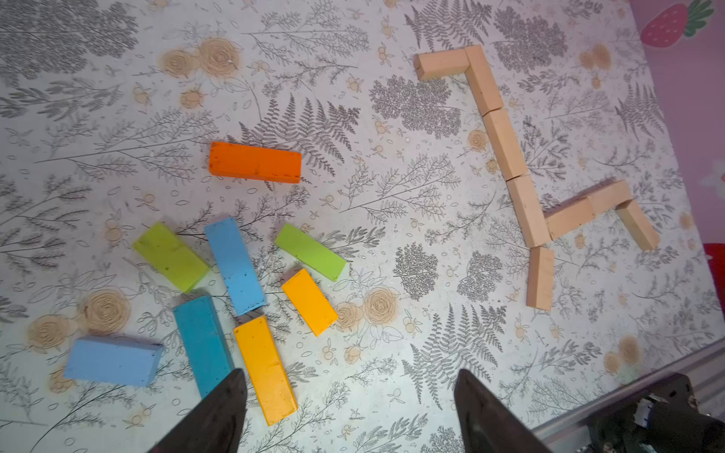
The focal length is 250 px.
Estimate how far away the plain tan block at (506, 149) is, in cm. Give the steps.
Real span ≈ 9.0 cm
Opposite edges: (492, 110), (517, 176)
Span in the image = √((517 − 492)² + (176 − 110)²) = 71 px
Distance = focal length × real span / span in the image = 250 × 9.0 / 71 = 31.7 cm
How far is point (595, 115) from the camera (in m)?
0.405
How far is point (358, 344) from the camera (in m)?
0.272
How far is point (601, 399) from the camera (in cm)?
33.9
